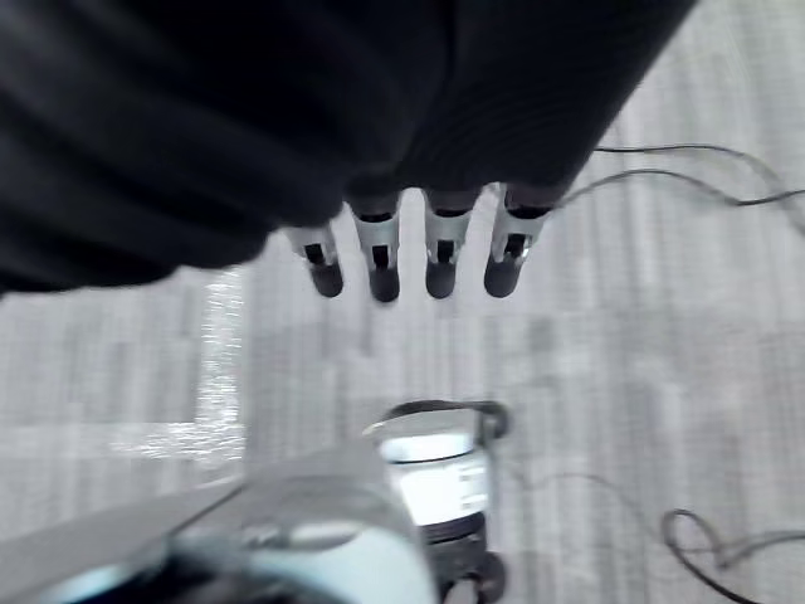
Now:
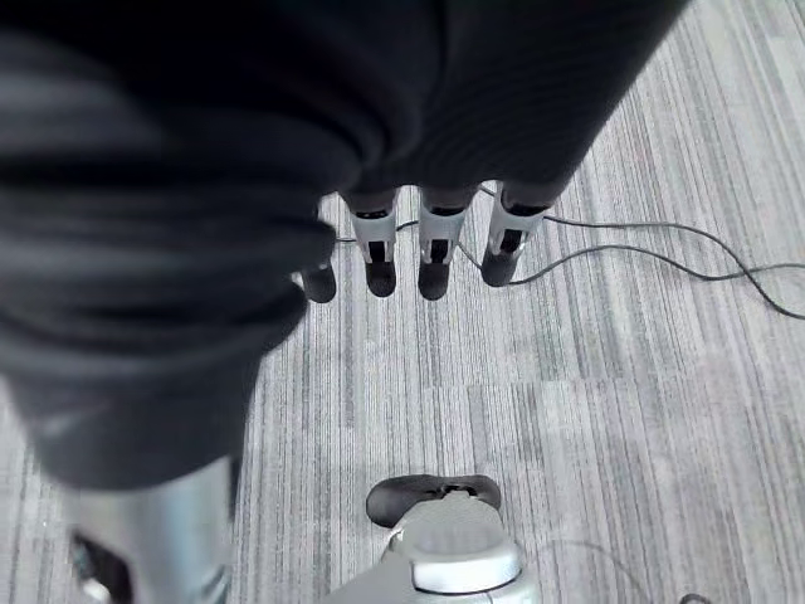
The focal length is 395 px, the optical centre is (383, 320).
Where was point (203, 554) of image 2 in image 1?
moved
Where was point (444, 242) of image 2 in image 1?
on the gripper
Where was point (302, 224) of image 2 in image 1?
on the gripper
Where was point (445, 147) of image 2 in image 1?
on the gripper
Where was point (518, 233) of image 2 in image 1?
on the gripper
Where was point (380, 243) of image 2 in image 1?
on the gripper
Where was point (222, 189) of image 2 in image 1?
on the gripper
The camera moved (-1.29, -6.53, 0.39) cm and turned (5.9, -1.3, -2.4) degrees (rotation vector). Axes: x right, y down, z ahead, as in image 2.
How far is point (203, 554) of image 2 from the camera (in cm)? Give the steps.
Same point in image 1: it moved, so can't triangulate
Estimated depth ≈ 11.2 cm
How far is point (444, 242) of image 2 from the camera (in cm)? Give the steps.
Same point in image 1: it moves with the camera, so can't triangulate
Estimated depth ≈ 16.9 cm
